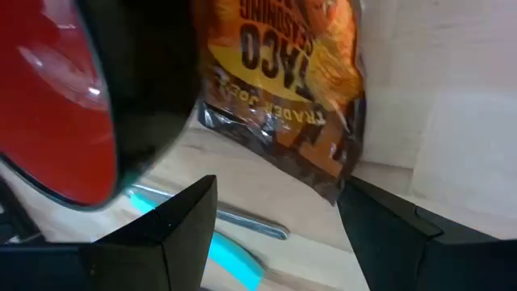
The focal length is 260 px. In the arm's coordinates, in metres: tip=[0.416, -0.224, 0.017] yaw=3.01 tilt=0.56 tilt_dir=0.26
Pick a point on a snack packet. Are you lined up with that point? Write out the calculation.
Snack packet: at (283, 100)
Spot straight below the gripper: (287, 179)
Error right in the image ≈ -0.005 m
Error up in the image ≈ 0.035 m
Image right, in the arm's axes = (cos(yaw), sin(yaw)) = (cos(3.01), sin(3.01)) = (-0.991, 0.131)
Image up, in the arm's axes = (-sin(yaw), cos(yaw)) = (-0.131, -0.991)
Move = error right × image right + error up × image up = -0.005 × (-0.991, 0.131) + 0.035 × (-0.131, -0.991) = (0.000, -0.035) m
New position = tip + move = (0.416, -0.224) + (0.000, -0.035) = (0.416, -0.259) m
Length of the move = √(0.000² + (-0.035)²) = 0.035 m
Lined up (within 0.02 m)? 0.035 ≥ 0.02, so no
